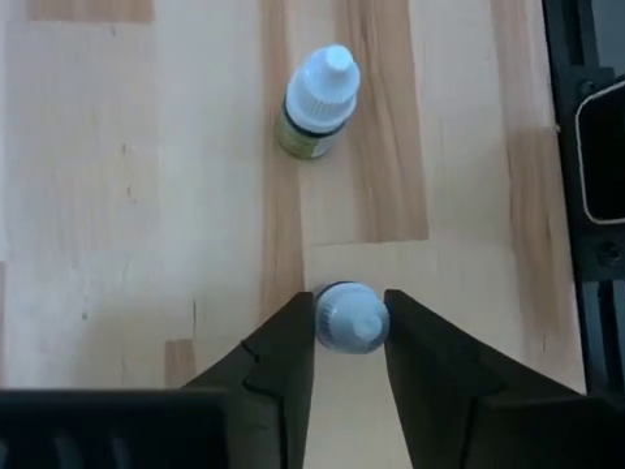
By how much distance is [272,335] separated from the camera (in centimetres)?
7.8

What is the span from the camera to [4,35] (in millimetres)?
128

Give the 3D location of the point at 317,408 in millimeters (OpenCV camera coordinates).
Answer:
(1, 55, 132)

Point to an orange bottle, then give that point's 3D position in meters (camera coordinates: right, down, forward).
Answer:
(349, 317), at (0.008, 0.018, 0.093)

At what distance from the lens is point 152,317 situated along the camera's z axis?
0.416 feet

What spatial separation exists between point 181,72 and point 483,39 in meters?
0.11

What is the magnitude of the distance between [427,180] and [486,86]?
4.3 cm

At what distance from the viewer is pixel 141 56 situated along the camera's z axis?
13.4 cm

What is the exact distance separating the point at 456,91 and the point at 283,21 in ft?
0.21

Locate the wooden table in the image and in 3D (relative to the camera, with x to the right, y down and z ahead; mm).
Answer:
(103,170), at (-64, -20, 129)

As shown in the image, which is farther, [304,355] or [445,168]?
[445,168]

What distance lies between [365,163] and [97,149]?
0.09 meters

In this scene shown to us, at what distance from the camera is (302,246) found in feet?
0.45

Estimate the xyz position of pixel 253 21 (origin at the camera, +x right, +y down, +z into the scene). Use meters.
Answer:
(-0.020, -0.071, 0.142)

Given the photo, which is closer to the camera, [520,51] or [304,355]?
[304,355]

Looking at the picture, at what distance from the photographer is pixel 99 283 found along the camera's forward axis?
125 mm

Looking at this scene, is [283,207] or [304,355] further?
[283,207]

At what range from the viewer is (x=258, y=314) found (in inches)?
5.19

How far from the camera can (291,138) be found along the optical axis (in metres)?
0.13
